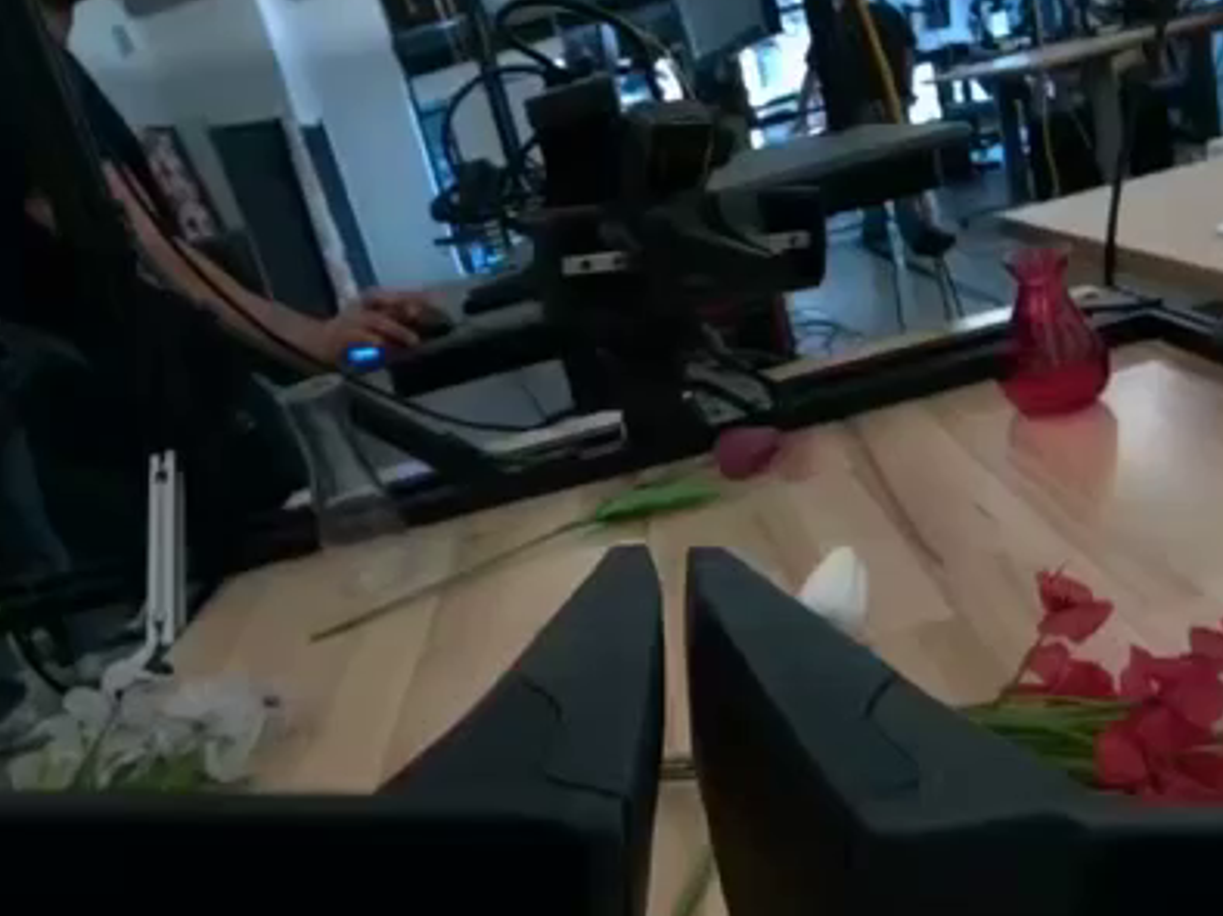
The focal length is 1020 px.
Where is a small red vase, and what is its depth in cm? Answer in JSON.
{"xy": [1053, 343], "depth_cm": 64.2}
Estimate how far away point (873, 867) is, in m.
0.060
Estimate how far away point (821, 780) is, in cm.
6.8
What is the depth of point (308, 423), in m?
0.659
